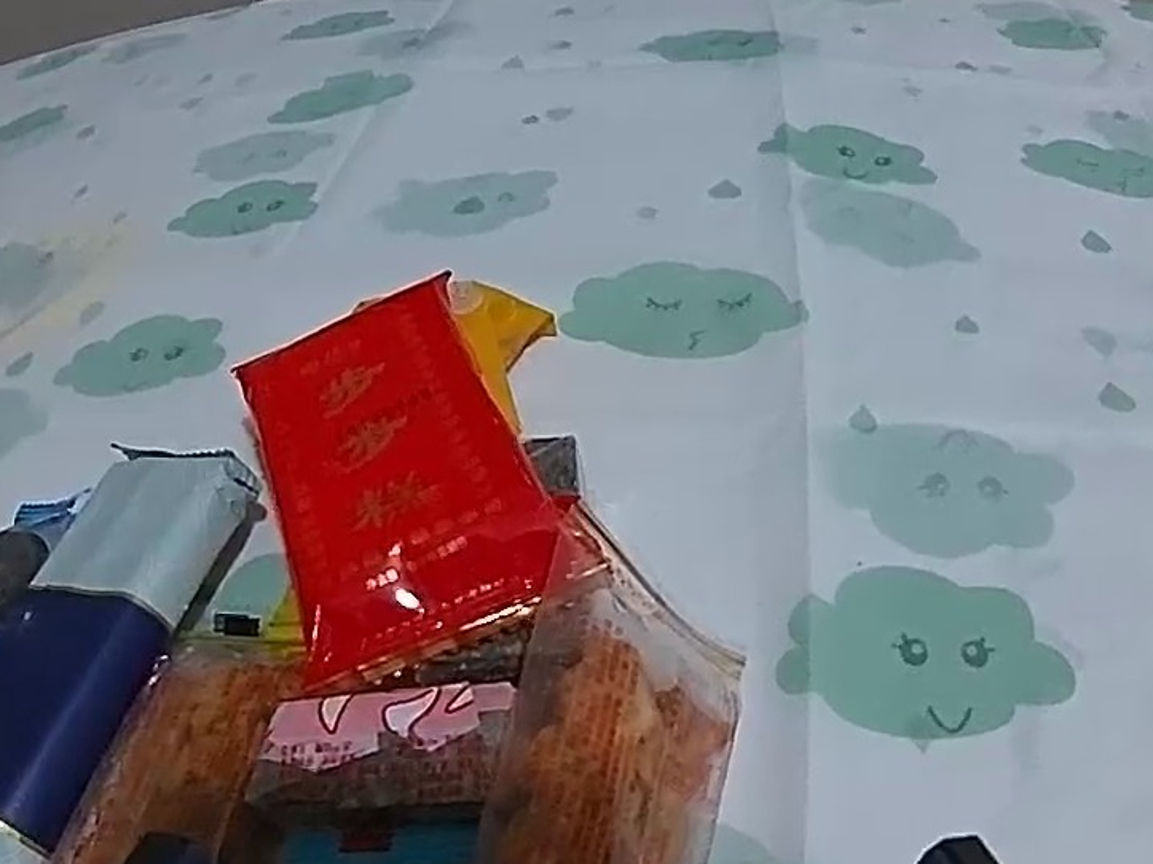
Question: What does the red packet measure across?
a: 117 millimetres
b: 78 millimetres
c: 53 millimetres
Answer: c: 53 millimetres

Question: What's the depth to the red packet?
a: 422 millimetres
b: 193 millimetres
Answer: b: 193 millimetres

